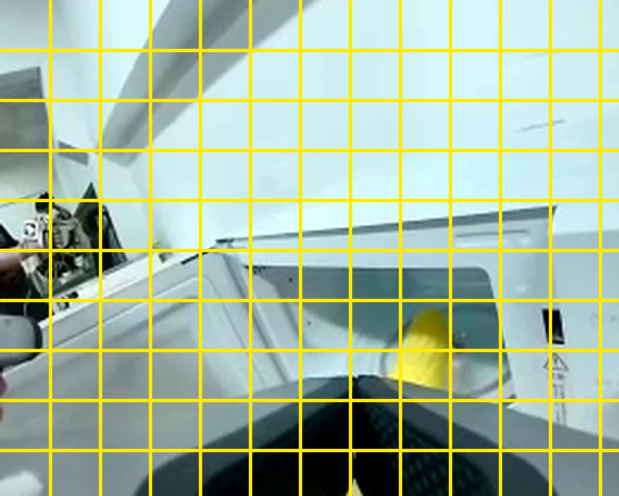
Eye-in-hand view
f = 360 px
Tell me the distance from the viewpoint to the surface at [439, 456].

Roughly 7.4 centimeters.

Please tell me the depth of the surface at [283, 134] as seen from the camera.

84.5 centimeters.

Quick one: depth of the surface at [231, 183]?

The depth is 114.8 centimeters.

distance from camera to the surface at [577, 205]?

Somewhere near 12.2 centimeters.

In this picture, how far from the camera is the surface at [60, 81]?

Roughly 194.1 centimeters from the viewpoint.

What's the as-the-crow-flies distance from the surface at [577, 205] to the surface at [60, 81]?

Looks like 268.9 centimeters.

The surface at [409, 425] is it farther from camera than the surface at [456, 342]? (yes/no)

No.

